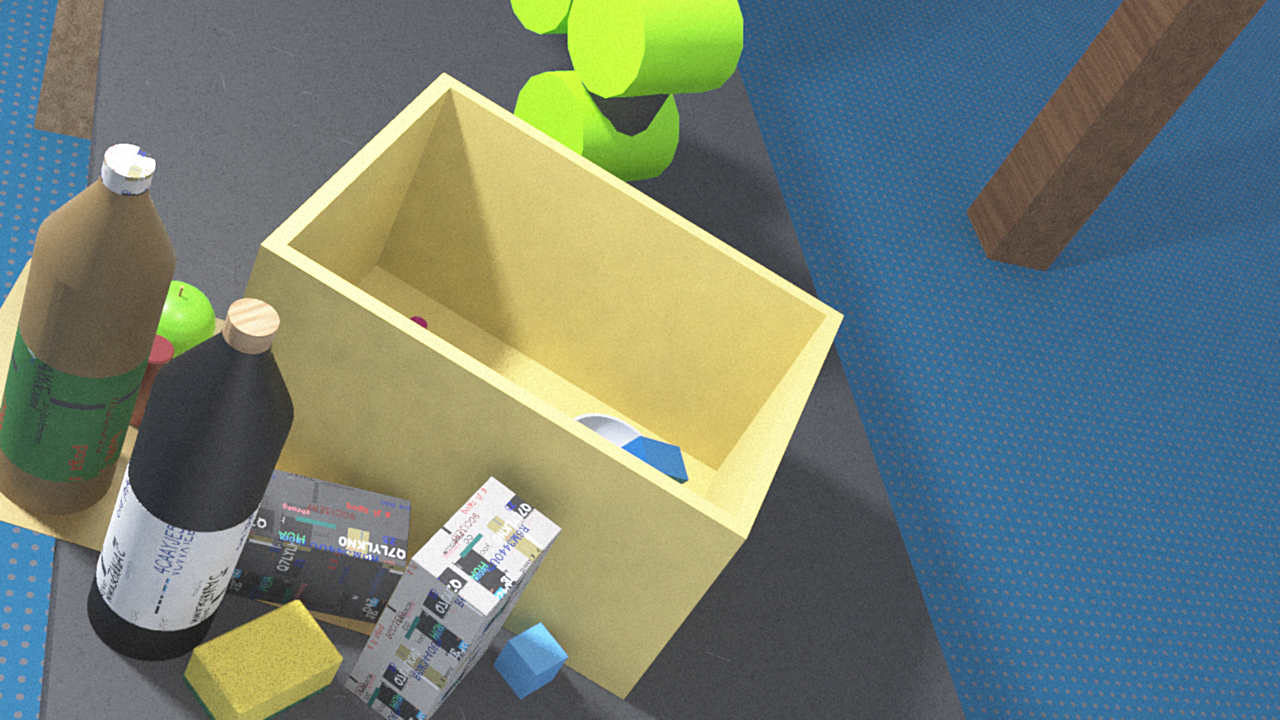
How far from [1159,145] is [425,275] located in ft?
11.983

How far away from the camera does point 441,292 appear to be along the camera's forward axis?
1.434 meters

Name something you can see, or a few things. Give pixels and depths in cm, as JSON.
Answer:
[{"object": "box", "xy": [324, 548], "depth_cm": 110.8}, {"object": "bottle", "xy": [84, 339], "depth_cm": 99.9}]

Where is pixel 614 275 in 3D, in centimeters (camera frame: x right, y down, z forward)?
(-2.3, -7.5, 135.6)

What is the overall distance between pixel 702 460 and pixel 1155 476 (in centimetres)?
225.2

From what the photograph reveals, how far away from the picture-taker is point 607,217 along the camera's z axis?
132.4 centimetres

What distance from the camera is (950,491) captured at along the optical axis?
307.7 cm

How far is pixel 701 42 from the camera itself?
1334 mm

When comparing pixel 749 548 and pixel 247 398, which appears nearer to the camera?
pixel 247 398

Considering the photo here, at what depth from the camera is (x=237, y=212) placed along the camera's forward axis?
4.657ft

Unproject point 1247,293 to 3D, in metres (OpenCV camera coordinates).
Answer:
(1.651, -0.181, 4.177)

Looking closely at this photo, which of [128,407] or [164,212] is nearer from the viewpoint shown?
[128,407]

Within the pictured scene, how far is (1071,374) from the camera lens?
3547mm

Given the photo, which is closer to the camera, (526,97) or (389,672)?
(389,672)

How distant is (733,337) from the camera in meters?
1.350

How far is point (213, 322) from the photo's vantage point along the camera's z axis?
125.1cm

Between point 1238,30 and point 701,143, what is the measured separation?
199.1 cm

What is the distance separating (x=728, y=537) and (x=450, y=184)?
0.454m
